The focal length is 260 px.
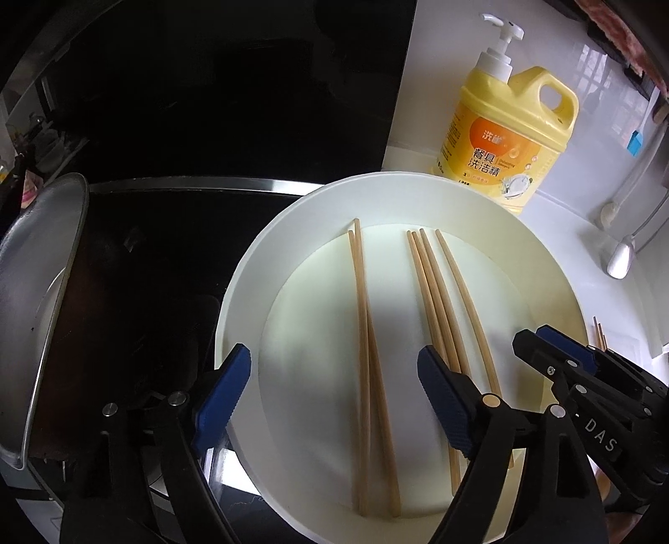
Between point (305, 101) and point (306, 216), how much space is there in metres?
0.122

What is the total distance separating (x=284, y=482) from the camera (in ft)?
0.358

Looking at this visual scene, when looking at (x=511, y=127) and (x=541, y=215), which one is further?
(x=541, y=215)

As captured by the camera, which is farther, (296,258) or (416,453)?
(296,258)

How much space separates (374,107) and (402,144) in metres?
0.121

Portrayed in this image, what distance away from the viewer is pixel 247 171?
279 mm

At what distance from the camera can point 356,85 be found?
0.180 m

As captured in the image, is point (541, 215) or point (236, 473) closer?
point (236, 473)

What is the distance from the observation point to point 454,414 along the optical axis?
0.245ft

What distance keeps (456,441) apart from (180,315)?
0.622 ft

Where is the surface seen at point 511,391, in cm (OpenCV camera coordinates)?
(15.3, 9.6, 16.9)

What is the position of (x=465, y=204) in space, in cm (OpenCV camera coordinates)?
(12.3, -7.1, 21.3)

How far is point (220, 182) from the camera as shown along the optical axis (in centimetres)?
29.0

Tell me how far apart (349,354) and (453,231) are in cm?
16.3

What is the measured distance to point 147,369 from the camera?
121 mm

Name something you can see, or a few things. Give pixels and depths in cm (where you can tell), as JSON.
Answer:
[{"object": "black cooktop", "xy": [159, 260], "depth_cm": 19.0}, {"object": "white round basin", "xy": [251, 289], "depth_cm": 15.6}, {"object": "metal pan lid", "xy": [38, 272]}]

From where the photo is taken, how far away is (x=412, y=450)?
0.478ft

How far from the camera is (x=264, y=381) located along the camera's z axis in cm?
16.4
